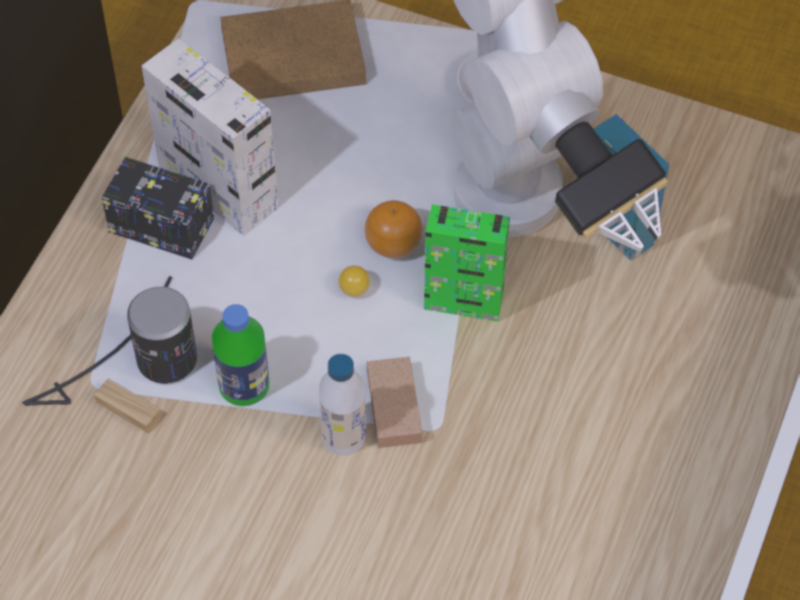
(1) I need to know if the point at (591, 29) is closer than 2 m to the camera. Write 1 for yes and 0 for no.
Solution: 0
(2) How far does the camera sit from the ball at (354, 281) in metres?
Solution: 2.4 m
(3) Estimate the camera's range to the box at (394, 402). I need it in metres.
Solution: 2.3 m
